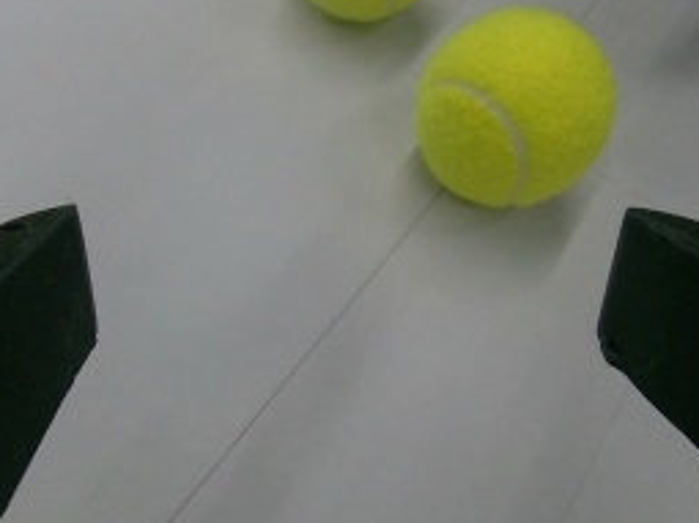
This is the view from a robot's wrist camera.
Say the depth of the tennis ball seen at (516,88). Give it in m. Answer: 0.181 m
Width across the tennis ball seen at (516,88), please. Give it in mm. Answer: 63 mm
